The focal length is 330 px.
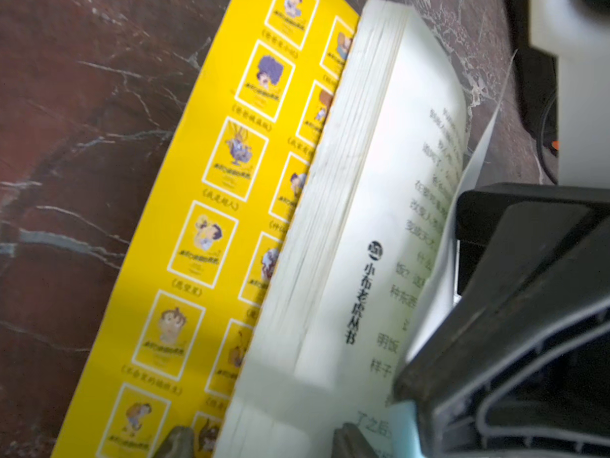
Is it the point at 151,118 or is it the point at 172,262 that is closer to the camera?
the point at 172,262

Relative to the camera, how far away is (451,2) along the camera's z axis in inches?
14.69

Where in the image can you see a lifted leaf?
(481,160)

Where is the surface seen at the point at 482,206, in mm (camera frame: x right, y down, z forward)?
(66, -7, 136)

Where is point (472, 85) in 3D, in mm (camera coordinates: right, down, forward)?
(163, -133, 367)

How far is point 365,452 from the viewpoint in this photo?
80mm

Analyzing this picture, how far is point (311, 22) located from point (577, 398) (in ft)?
0.456

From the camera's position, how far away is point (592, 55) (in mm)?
97

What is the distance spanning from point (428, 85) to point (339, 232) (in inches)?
2.67

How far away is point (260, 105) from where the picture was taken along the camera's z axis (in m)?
0.110

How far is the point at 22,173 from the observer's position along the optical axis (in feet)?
0.344

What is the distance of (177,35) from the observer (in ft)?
0.513

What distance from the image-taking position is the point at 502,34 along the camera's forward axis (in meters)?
0.453

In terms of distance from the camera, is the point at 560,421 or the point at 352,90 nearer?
the point at 560,421

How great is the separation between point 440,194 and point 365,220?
0.040 metres

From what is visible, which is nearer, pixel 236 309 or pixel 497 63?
pixel 236 309

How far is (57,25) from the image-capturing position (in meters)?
0.122

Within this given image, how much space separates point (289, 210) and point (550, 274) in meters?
0.070
